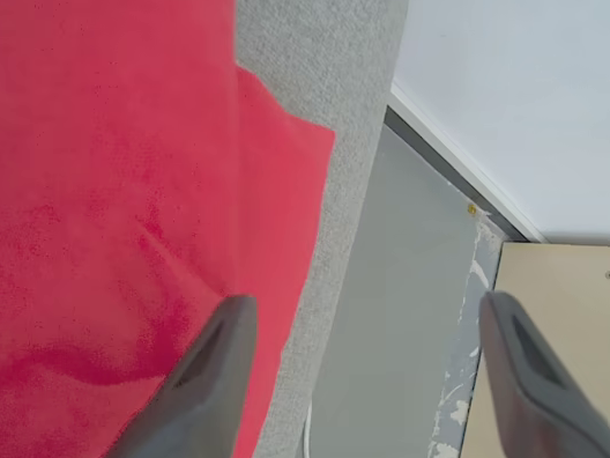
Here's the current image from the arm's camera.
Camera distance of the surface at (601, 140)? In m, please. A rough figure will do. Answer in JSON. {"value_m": 0.66}
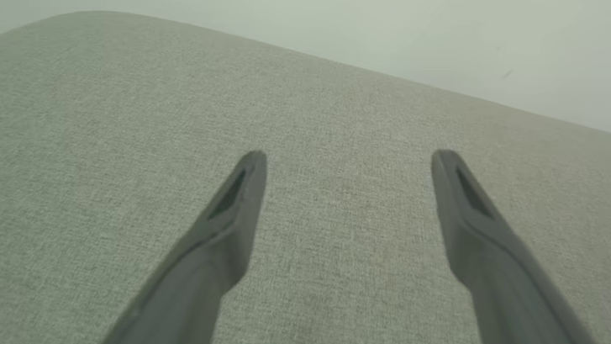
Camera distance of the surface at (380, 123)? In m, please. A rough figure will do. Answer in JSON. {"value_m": 0.35}
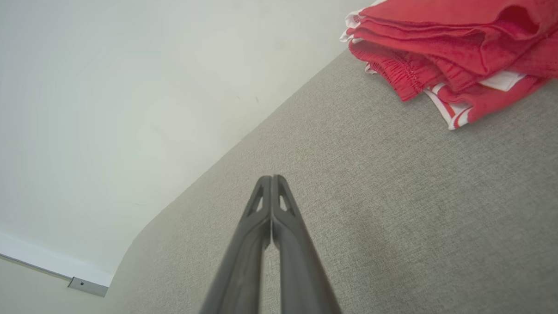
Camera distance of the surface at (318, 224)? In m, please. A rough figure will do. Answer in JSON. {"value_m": 0.21}
